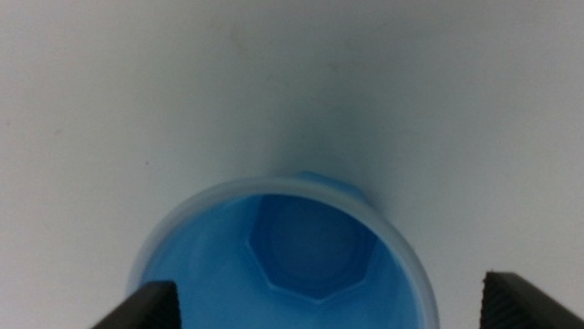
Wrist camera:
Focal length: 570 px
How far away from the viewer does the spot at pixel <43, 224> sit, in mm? 199 millimeters
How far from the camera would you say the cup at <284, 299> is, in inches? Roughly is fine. 7 inches
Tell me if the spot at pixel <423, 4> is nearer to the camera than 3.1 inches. no
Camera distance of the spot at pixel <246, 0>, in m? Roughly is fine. 0.18 meters
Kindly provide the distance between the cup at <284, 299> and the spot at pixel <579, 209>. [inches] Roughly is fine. 4 inches
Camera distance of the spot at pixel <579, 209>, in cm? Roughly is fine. 18 centimeters
